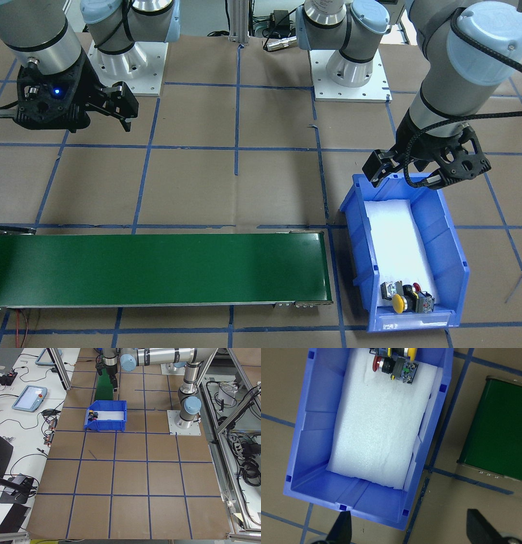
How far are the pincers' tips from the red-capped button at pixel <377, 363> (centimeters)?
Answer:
27.0 cm
